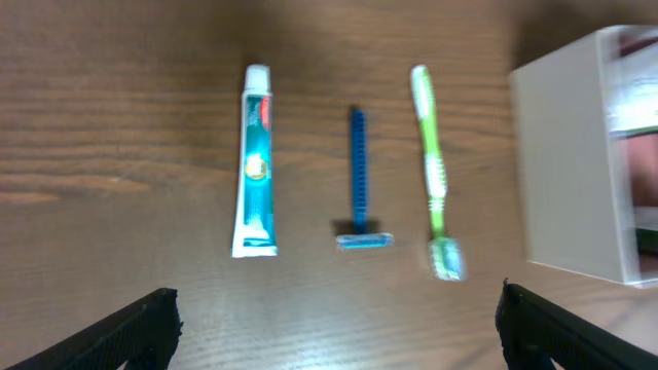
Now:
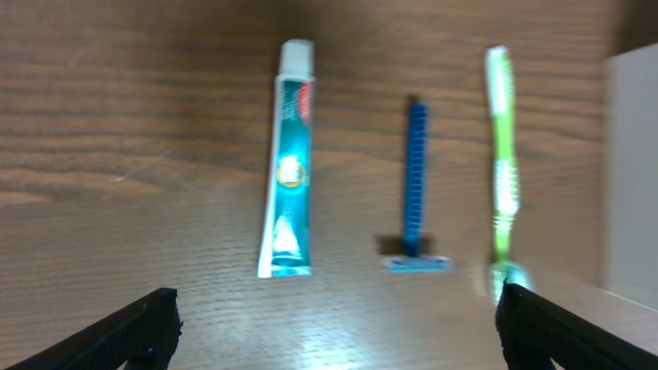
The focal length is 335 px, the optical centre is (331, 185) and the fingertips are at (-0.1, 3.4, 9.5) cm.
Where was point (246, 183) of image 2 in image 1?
[220, 180]
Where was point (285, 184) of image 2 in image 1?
[252, 177]
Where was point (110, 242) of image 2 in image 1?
[108, 232]
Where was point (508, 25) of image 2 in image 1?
[428, 48]
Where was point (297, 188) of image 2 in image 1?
[262, 180]
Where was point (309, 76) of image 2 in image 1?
[268, 92]
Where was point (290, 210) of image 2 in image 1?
[257, 198]
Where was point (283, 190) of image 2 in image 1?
[251, 182]
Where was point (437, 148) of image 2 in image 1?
[376, 147]
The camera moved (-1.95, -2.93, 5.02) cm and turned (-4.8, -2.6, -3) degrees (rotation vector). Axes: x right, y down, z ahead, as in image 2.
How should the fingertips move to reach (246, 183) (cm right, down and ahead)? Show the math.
Match in image 1: (220, 180)
Lens distortion: small
With the camera's turn undone = (220, 180) rotated by (4.8, 2.6, 3) degrees = (237, 147)
Shift in y = 147 − 183 = -36 px
Pixels from centre = 147 − 185 = -38 px
Depth = (focal length × move down − pixels from centre × move ahead) ÷ shift = (335 × (-2.93) − (-38) × 5.02) ÷ (-36) = (-981.55 − (-190.76)) ÷ (-36) = -790.79 ÷ (-36) = 22.0 cm
Right of the camera = (x − centre x) × depth ÷ focal length = (246 − 331) × 22.0 ÷ 335 = -5.6 cm
Down from the camera = (y − centre y) × depth ÷ focal length = (183 − 185) × 22.0 ÷ 335 = -0.1 cm
From the fingertips = (right, down, depth) − fingertips = (-5.6, -0.1, 22.0) − (-0.1, 3.4, 9.5) = (-5.5, -3.5, 12.5) cm
Between the fingers? no
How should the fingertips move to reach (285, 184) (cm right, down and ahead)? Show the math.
Match in image 1: (252, 177)
Lens distortion: small
With the camera's turn undone = (252, 177) rotated by (4.8, 2.6, 3) degrees = (269, 145)
Shift in y = 145 − 184 = -39 px
Pixels from centre = 145 − 185 = -40 px
Depth = (focal length × move down − pixels from centre × move ahead) ÷ shift = (335 × (-2.93) − (-40) × 5.02) ÷ (-39) = (-981.55 − (-200.8)) ÷ (-39) = -780.75 ÷ (-39) = 20.0 cm
Right of the camera = (x − centre x) × depth ÷ focal length = (285 − 331) × 20.0 ÷ 335 = -2.7 cm
Down from the camera = (y − centre y) × depth ÷ focal length = (184 − 185) × 20.0 ÷ 335 = -0.1 cm
From the fingertips = (right, down, depth) − fingertips = (-2.7, -0.1, 20.0) − (-0.1, 3.4, 9.5) = (-2.6, -3.5, 10.5) cm
Between the fingers? no
